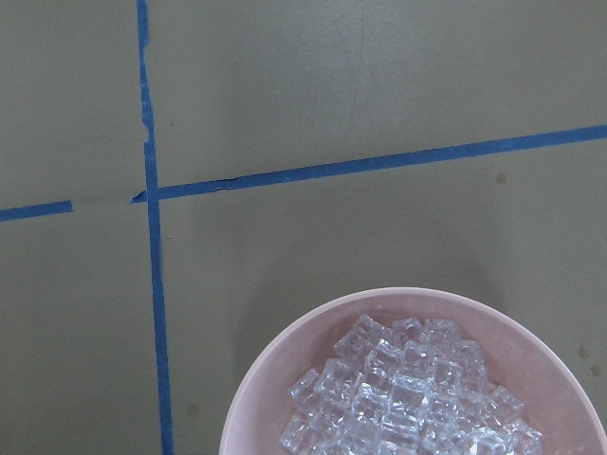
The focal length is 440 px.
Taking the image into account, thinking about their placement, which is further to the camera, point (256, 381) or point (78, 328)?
point (78, 328)

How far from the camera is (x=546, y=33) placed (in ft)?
1.117

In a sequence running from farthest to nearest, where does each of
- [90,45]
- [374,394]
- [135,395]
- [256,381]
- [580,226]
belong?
[90,45]
[135,395]
[580,226]
[374,394]
[256,381]

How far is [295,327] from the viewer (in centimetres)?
24.1

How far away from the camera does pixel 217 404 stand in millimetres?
341

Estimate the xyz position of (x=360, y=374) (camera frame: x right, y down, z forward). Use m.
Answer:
(0.037, 0.098, 0.289)

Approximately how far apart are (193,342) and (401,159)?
0.721 feet

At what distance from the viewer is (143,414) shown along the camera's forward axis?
348 mm

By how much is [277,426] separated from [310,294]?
96mm

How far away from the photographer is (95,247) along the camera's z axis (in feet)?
1.207

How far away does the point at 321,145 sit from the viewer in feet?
1.159

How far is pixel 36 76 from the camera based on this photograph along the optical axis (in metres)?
0.393

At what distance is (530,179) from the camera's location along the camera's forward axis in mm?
330

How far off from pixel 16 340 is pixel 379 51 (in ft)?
1.266

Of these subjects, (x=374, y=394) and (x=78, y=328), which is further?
(x=78, y=328)

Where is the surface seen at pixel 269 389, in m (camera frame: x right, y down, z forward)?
(-0.022, 0.102, 0.274)

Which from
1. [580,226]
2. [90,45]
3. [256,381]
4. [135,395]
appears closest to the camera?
[256,381]

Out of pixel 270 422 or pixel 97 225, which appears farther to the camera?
pixel 97 225

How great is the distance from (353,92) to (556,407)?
0.257m

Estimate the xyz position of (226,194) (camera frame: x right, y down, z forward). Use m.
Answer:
(-0.064, -0.026, 0.359)

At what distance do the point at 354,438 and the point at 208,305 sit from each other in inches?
5.84

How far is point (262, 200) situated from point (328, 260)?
7.2 cm

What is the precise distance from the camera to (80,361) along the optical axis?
14.13 inches
